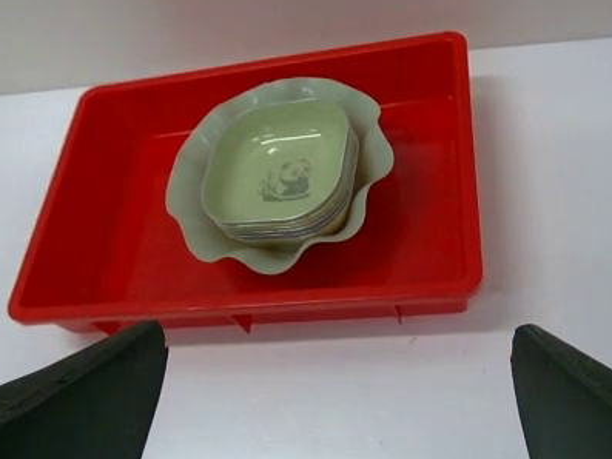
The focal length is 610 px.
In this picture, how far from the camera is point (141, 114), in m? 0.728 m
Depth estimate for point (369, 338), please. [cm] 53.7 cm
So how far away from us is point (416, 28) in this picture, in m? 0.669 m
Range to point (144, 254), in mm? 665 mm
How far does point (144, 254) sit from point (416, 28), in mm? 386 mm
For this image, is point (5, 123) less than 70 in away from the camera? yes
